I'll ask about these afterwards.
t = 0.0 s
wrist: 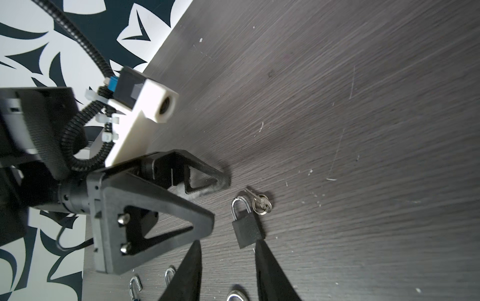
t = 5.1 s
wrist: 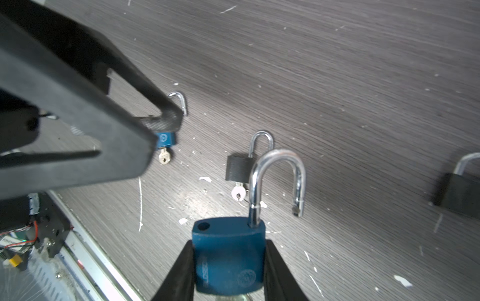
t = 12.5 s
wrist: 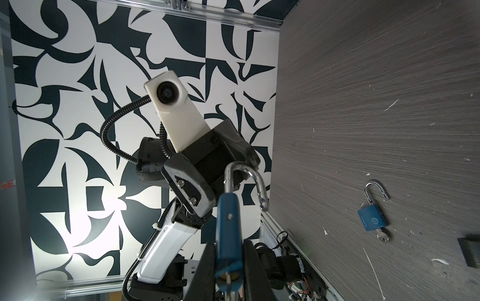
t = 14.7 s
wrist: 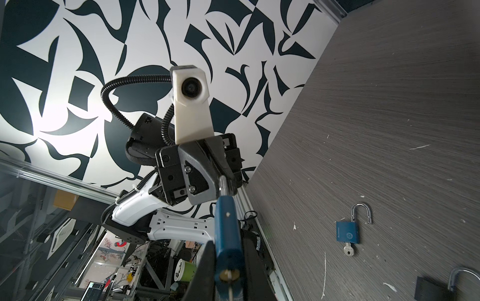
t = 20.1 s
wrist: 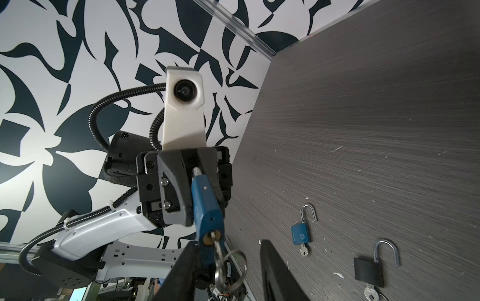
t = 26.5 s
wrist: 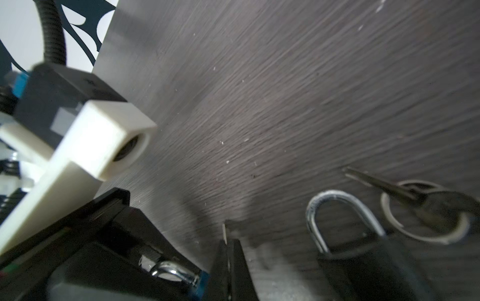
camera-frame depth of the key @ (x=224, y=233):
122 millimeters.
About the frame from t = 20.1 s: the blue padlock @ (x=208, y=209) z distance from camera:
92 millimeters.
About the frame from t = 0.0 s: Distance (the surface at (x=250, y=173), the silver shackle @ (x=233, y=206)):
45 millimeters.
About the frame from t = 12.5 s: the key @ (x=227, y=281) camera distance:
65 millimeters.
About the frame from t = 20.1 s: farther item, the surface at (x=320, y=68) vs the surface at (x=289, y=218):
The surface at (x=320, y=68).
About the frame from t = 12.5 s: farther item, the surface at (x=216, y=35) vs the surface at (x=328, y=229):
The surface at (x=216, y=35).
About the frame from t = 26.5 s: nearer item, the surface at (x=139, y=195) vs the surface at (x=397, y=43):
The surface at (x=397, y=43).
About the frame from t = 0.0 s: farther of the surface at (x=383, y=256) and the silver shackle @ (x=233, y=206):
The silver shackle @ (x=233, y=206).
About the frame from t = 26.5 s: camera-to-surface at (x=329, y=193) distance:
80 millimeters.
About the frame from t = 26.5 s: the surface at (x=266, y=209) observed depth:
103 millimeters.
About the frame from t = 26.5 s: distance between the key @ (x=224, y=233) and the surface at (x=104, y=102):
103 millimeters.
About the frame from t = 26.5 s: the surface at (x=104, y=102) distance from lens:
76 millimeters.
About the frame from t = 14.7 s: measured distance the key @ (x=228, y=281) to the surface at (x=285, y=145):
597 millimeters.
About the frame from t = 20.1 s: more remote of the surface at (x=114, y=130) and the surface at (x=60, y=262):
The surface at (x=114, y=130).
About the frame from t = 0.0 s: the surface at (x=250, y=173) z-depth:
205 millimeters.
